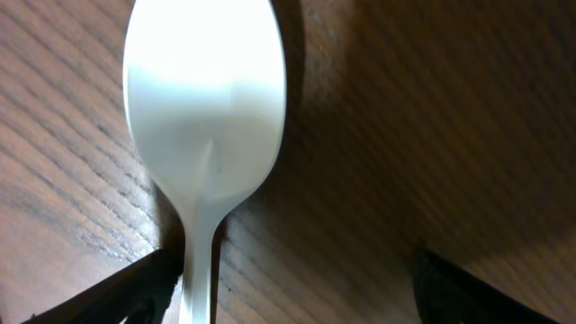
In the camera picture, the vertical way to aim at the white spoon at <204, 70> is up.
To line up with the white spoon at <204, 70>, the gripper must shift left.
